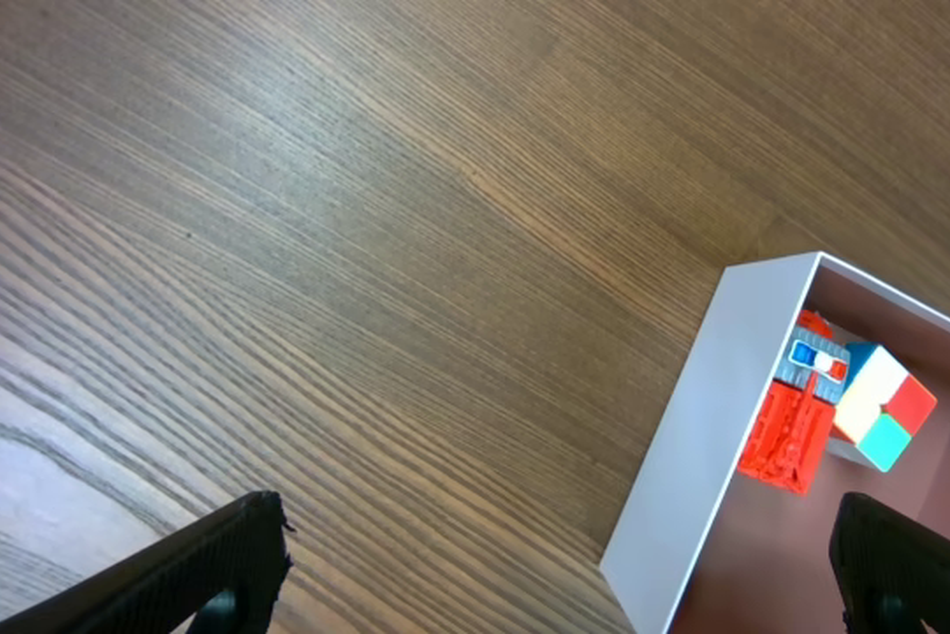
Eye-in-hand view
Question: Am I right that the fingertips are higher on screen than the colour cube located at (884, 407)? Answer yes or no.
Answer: No.

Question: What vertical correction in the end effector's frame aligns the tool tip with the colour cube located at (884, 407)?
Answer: Shift 10.4 cm down.

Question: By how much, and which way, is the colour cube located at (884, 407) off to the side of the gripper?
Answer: Estimate: 17.2 cm right.

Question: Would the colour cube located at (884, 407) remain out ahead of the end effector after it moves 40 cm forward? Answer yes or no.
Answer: no

